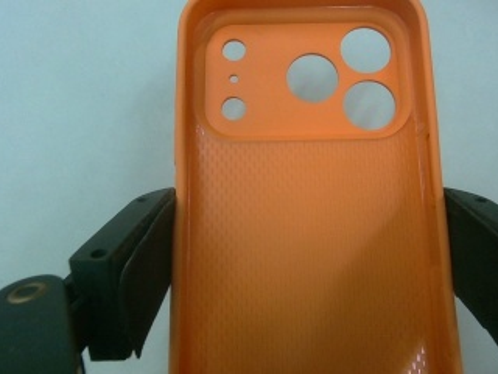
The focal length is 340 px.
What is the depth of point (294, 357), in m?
0.085
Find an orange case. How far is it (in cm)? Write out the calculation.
Location: (313, 287)
Endpoints: (178, 187), (441, 187)
Apparent size = 441 - 178 = 263 px
Actual size ≈ 6.7 cm
Distance = focal length × actual size / apparent size = 340 × 6.7 / 263 = 8.7 cm
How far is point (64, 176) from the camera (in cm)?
14.3
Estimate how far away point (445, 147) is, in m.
0.144
